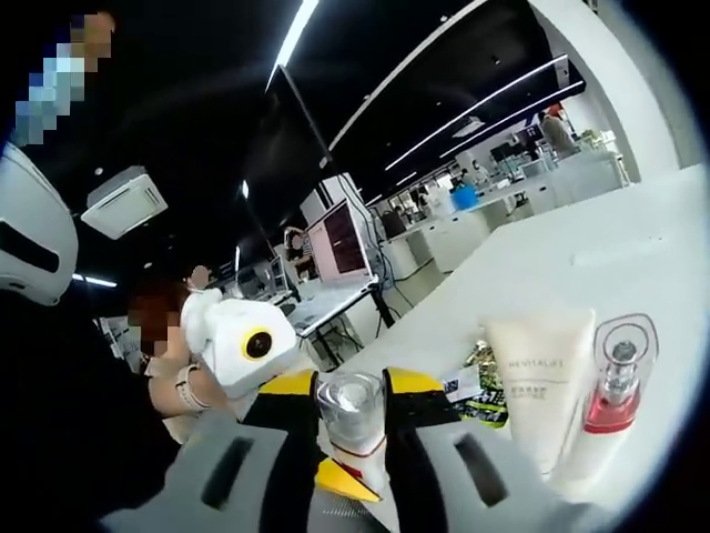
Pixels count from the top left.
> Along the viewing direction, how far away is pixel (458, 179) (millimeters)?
4808
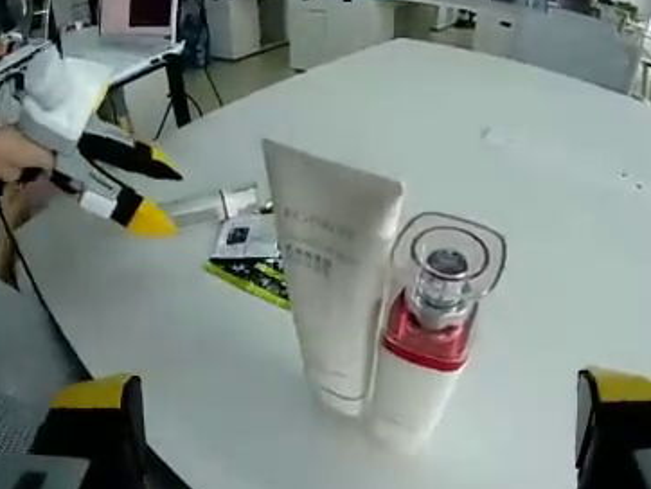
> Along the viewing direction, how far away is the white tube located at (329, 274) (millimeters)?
155
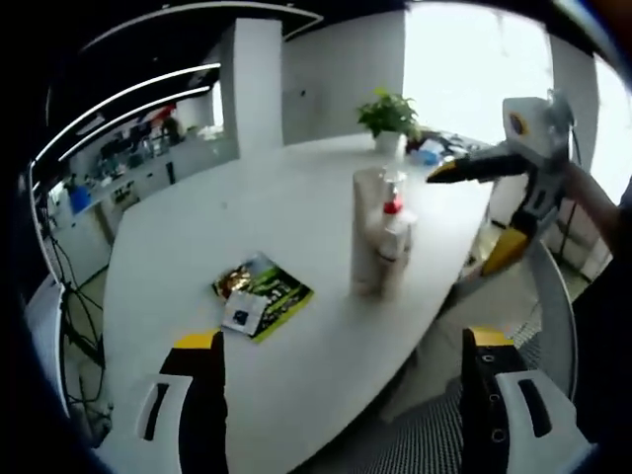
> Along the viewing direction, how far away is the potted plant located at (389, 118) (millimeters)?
896
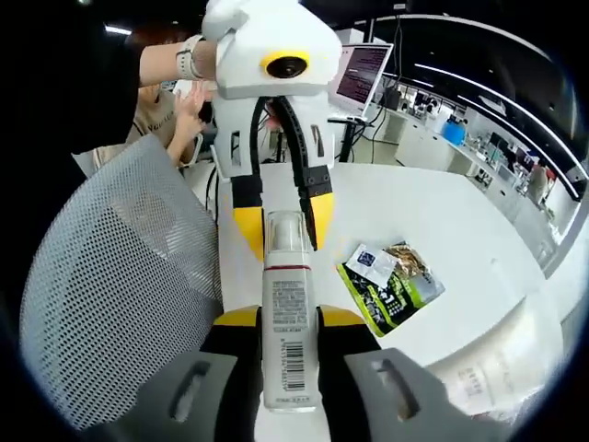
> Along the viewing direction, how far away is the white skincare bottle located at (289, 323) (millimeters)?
86
